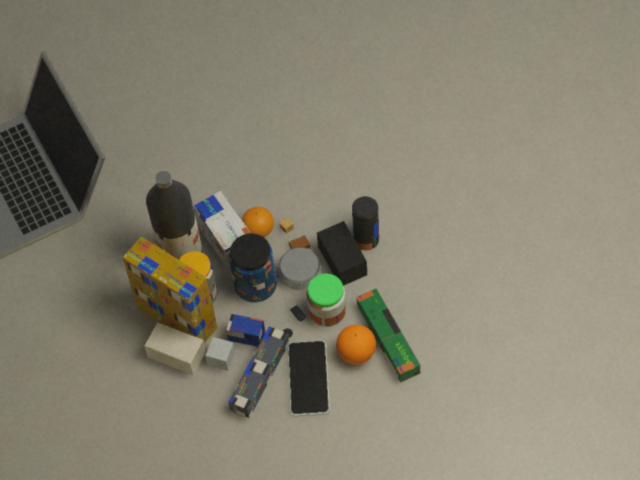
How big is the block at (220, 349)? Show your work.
Physical size ≈ 5.5 cm
Edge pixels: (215, 366), (224, 340)
Size in pixels = sqrt((224 - 215)^2 + (366 - 340)^2) = 28 px
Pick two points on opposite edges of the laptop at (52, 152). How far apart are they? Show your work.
Physical size ≈ 35.0 cm
Edge pixels: (52, 234), (53, 66)
Size in pixels = sqrt((53 - 52)^2 + (234 - 66)^2) = 168 px
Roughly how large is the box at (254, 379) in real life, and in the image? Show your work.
Physical size ≈ 18.5 cm
Edge pixels: (237, 412), (280, 331)
Size in pixels = sqrt((280 - 237)^2 + (412 - 331)^2) = 92 px
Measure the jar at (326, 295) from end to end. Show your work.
Physical size ≈ 10.8 cm
Edge pixels: (326, 274), (326, 326)
Size in pixels = 326 - 274 = 52 px
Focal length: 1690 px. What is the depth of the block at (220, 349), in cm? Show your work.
Distance from the camera = focal length * physical size / size in pixels = 1690 * 5.5 / 28 = 332.0 cm
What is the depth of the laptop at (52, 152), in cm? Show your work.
Distance from the camera = focal length * physical size / size in pixels = 1690 * 35.0 / 168 = 352.1 cm
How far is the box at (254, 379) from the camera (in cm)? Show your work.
Distance from the camera = focal length * physical size / size in pixels = 1690 * 18.5 / 92 = 339.8 cm
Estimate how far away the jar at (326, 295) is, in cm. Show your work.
Distance from the camera = focal length * physical size / size in pixels = 1690 * 10.8 / 52 = 351.0 cm
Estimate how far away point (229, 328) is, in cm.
333.8
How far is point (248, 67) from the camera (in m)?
3.72
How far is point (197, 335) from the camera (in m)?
3.33
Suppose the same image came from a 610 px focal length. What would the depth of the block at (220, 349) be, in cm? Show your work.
Distance from the camera = focal length * physical size / size in pixels = 610 * 5.5 / 28 = 119.8 cm
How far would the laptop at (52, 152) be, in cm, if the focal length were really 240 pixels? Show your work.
Distance from the camera = focal length * physical size / size in pixels = 240 * 35.0 / 168 = 50.0 cm
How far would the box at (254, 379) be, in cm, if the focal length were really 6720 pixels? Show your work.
Distance from the camera = focal length * physical size / size in pixels = 6720 * 18.5 / 92 = 1351.3 cm
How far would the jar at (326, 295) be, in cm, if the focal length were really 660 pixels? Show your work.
Distance from the camera = focal length * physical size / size in pixels = 660 * 10.8 / 52 = 137.1 cm
